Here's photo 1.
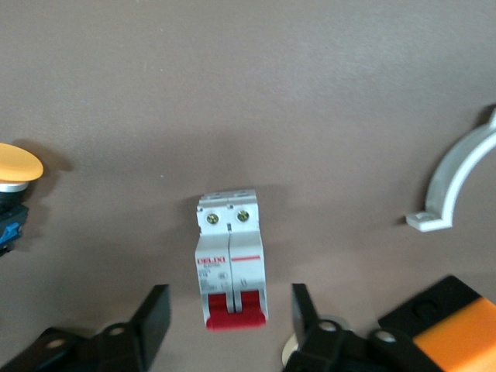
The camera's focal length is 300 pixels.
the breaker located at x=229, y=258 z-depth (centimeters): 15.6
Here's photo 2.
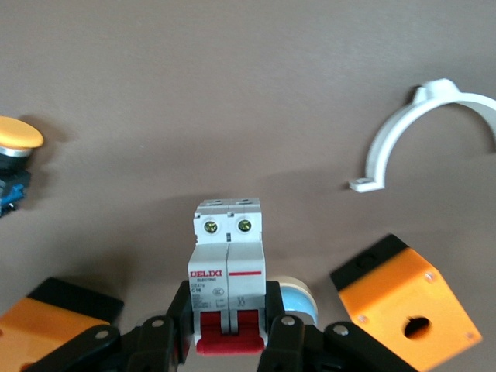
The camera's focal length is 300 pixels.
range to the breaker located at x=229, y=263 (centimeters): 13.9
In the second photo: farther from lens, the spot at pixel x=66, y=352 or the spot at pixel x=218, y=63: spot at pixel x=218, y=63
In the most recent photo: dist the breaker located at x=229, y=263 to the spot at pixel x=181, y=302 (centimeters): 2.8
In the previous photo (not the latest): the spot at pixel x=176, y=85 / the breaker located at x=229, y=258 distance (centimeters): 11.7
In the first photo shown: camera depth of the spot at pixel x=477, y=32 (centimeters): 19.2
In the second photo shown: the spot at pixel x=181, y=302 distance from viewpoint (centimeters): 13.5
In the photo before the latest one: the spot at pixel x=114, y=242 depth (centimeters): 22.1
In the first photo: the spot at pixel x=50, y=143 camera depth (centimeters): 20.3
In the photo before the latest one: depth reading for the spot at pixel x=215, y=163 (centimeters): 20.9
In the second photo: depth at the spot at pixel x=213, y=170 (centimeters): 25.6
